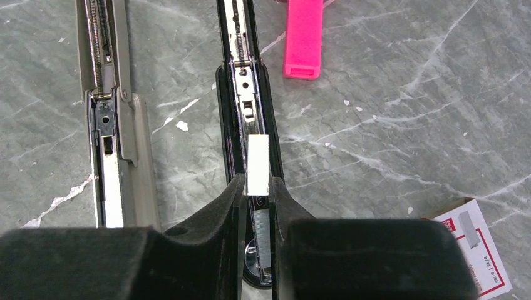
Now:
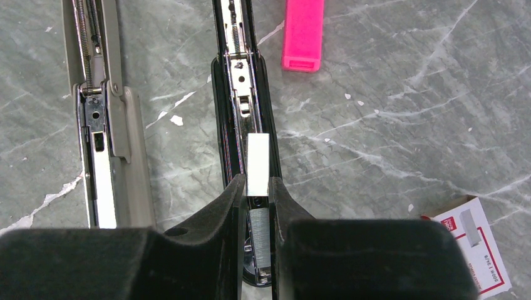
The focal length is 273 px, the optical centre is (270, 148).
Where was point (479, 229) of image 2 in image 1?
[478, 230]
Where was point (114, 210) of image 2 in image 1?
[122, 212]
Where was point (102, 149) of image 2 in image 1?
[111, 153]
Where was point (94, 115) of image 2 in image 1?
[104, 119]
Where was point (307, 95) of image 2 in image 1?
[307, 101]
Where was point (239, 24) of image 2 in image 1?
[243, 34]
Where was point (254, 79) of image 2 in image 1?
[257, 85]
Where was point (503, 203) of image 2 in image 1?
[500, 205]
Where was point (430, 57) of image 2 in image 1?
[424, 65]
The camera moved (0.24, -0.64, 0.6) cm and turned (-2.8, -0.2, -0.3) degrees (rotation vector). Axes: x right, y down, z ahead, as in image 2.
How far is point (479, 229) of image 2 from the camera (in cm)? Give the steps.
Same point in image 1: (478, 230)
Lens distortion: small
With the camera's turn undone = (478, 230) rotated by (2.8, 0.2, 0.3) degrees = (476, 217)
Shift in y = 217 - 229 = -12 px
Pixels from centre = 217 - 148 = 69 px
Depth = (focal length · move down - pixels from centre · move ahead) / shift = (273 · (-0.64) - 69 · 0.6) / (-12) = (-174.72 - 41.4) / (-12) = -216.12 / (-12) = 18.0 cm
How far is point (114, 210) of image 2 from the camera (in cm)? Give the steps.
Same point in image 1: (122, 212)
Lens distortion: small
With the camera's turn undone = (122, 212) rotated by (2.8, 0.2, 0.3) degrees = (124, 197)
Shift in y = 197 - 210 = -13 px
Pixels from centre = 197 - 148 = 49 px
Depth = (focal length · move down - pixels from centre · move ahead) / shift = (273 · (-0.64) - 49 · 0.6) / (-13) = (-174.72 - 29.4) / (-13) = -204.12 / (-13) = 15.7 cm
